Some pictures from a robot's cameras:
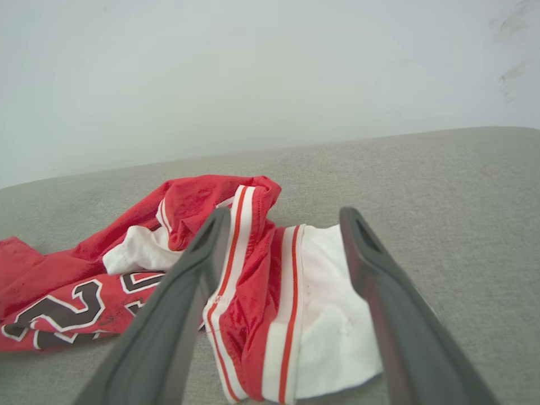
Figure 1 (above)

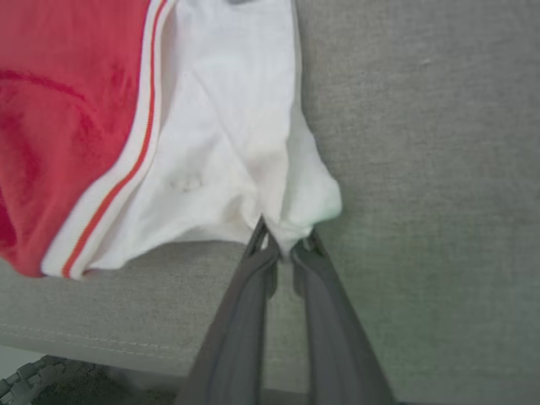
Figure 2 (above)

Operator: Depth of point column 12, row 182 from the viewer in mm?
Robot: 167 millimetres
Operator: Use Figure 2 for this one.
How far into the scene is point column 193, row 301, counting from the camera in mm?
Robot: 148 millimetres
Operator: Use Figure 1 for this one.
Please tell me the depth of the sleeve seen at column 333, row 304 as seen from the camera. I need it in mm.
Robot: 184 millimetres
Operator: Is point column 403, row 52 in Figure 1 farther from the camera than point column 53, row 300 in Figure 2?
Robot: yep
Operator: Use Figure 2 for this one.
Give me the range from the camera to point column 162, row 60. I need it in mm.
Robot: 132 millimetres
